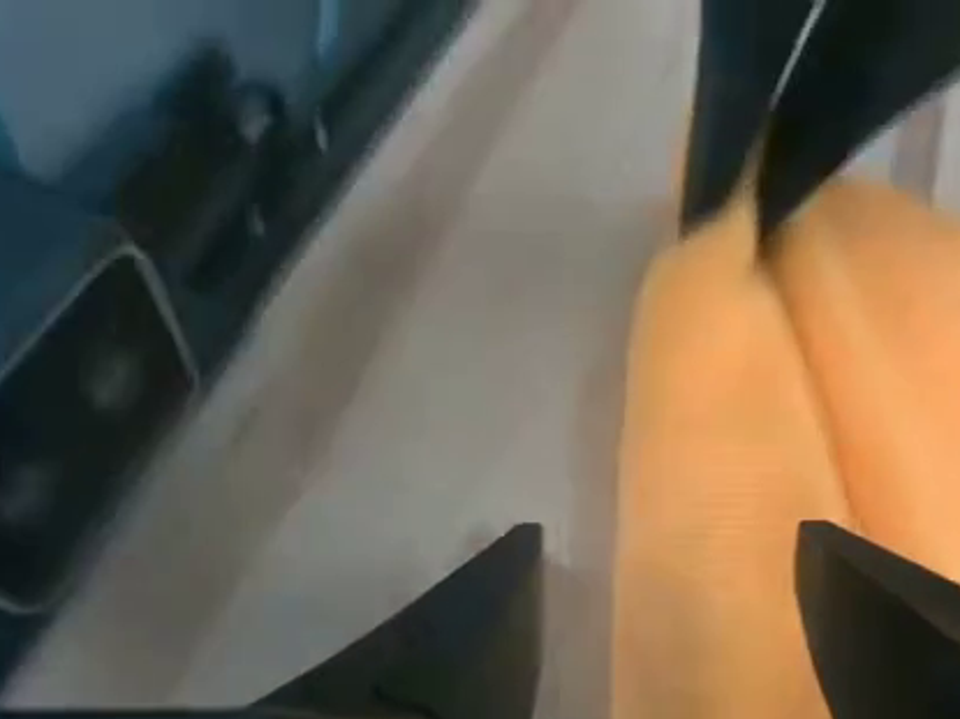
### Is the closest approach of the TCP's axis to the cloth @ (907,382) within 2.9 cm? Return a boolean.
False

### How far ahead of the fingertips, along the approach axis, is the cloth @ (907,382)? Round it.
~7 cm

